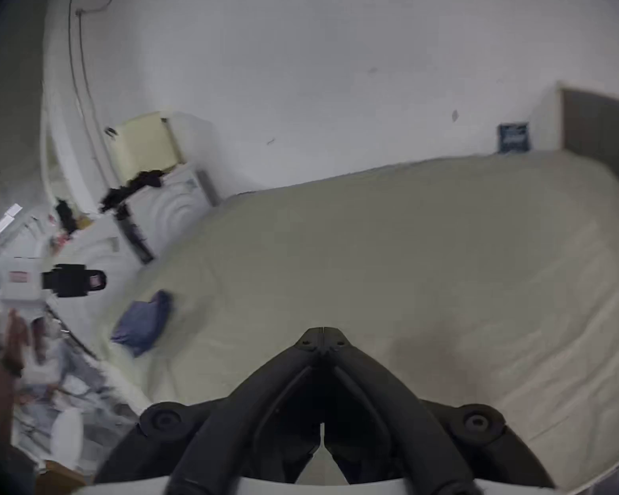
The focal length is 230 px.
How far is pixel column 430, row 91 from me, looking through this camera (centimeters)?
I'd estimate 75.2 cm.
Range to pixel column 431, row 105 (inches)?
It's roughly 31.0 in from the lens.
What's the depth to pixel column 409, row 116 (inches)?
The camera is 33.8 in from pixel column 409, row 116.
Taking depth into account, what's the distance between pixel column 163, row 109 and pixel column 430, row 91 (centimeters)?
Looks like 182.2 cm.
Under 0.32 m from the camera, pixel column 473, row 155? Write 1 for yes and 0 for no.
0
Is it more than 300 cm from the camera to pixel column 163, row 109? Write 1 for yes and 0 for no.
0
